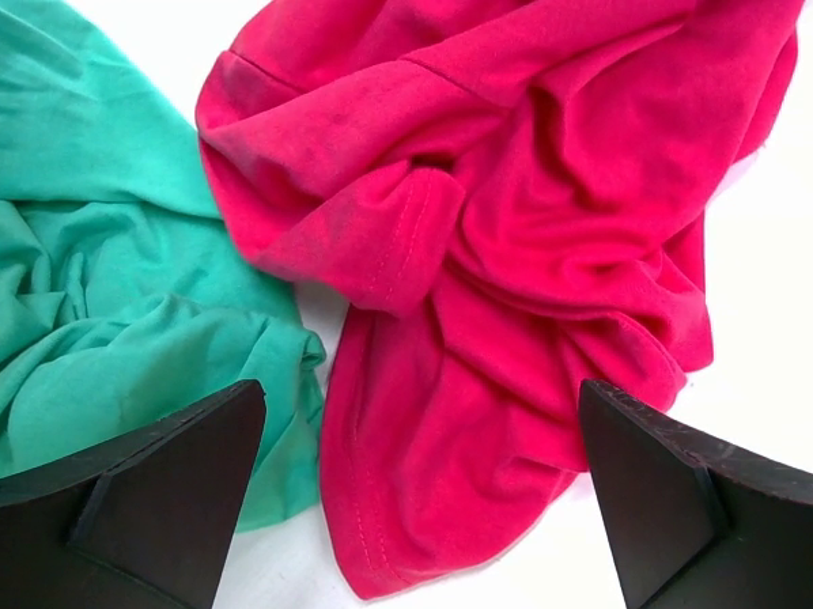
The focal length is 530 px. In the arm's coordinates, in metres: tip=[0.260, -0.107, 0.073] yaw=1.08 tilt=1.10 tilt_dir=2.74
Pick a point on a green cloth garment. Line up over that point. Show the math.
Green cloth garment: at (109, 272)
Where the gripper would land: (445, 403)
Offset right in the image: about -0.156 m
Offset up in the image: about 0.063 m
Image right, in the arm's axes = (cos(yaw), sin(yaw)) = (cos(1.08), sin(1.08)) = (0.471, 0.882)
Image up, in the arm's axes = (-sin(yaw), cos(yaw)) = (-0.882, 0.471)
Move = offset right * image right + offset up * image up = -0.156 * (0.471, 0.882) + 0.063 * (-0.882, 0.471) = (-0.129, -0.108) m
New position = tip + move = (0.260, -0.107) + (-0.129, -0.108) = (0.131, -0.215) m
Length of the move = sqrt((-0.129)^2 + (-0.108)^2) = 0.168 m
Lined up to begin with (within 0.02 m)? 0.168 >= 0.02, so no
